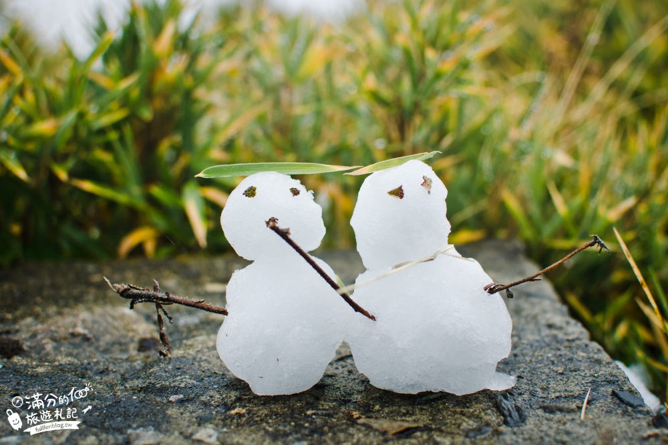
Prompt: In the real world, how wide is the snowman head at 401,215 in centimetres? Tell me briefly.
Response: About 4.7 centimeters across.

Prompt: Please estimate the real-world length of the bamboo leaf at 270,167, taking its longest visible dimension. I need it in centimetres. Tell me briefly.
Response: It's 7.7 centimeters long.

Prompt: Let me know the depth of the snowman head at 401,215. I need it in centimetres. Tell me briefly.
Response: It's roughly 36.2 centimeters from the lens.

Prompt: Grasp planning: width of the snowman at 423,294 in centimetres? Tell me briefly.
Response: Looks like 6.3 centimeters.

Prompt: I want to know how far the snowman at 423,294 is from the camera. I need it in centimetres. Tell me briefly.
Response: Its depth is about 36.6 centimeters.

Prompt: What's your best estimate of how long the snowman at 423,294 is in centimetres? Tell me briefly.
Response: Around 10.7 centimeters, longest side.

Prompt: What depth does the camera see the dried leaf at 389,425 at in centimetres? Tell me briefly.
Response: That's 36.3 centimeters.

